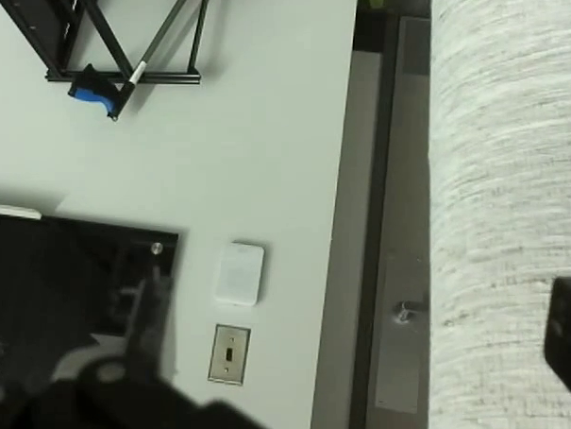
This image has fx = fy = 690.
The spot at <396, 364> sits 6.1 feet from the camera.
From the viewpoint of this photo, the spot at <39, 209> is 5.4 feet away.
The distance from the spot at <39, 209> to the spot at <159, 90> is 1.4 feet.
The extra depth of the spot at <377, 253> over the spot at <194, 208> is 1.2 feet.
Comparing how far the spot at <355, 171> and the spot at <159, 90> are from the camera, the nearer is the spot at <159, 90>.
